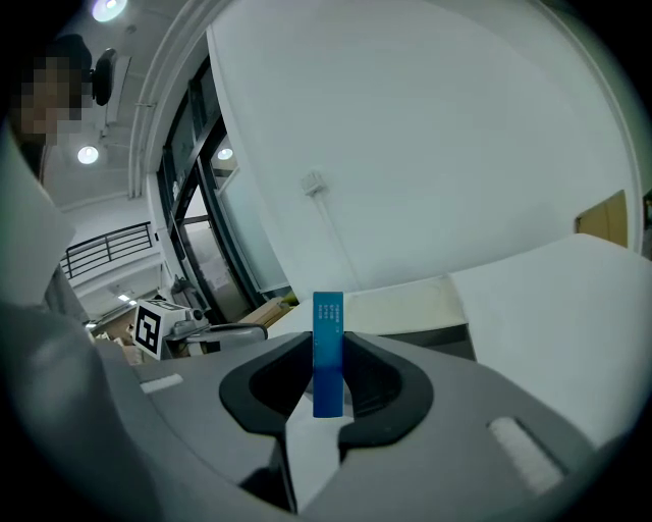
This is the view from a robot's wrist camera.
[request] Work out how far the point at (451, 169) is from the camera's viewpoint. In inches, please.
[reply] 15.9
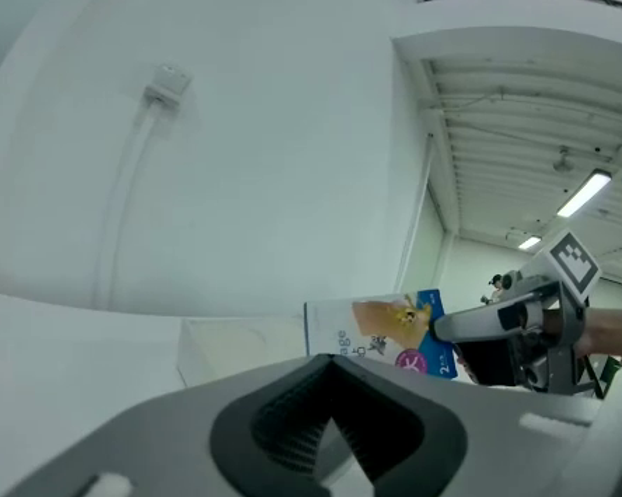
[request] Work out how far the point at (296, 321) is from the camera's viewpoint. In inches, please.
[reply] 16.1
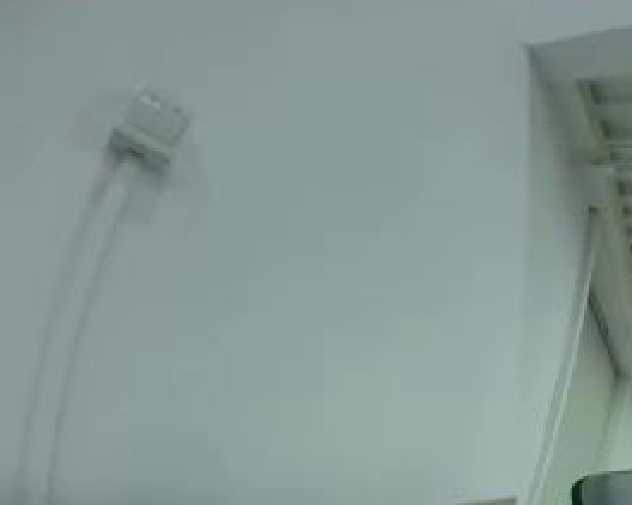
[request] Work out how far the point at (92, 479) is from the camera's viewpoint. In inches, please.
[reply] 15.6
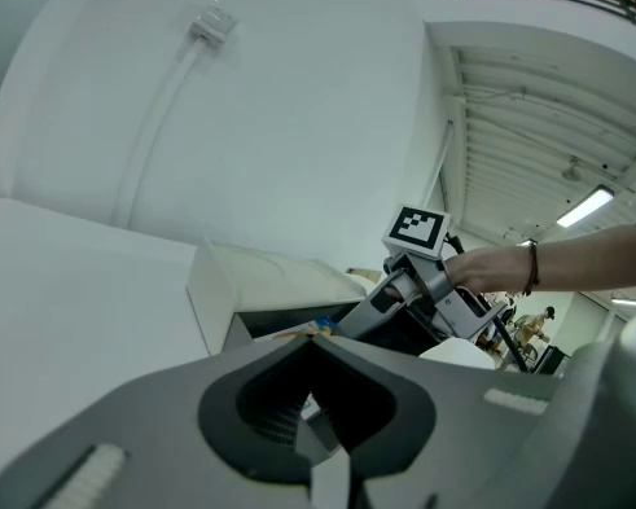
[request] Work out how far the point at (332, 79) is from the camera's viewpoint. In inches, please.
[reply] 21.0
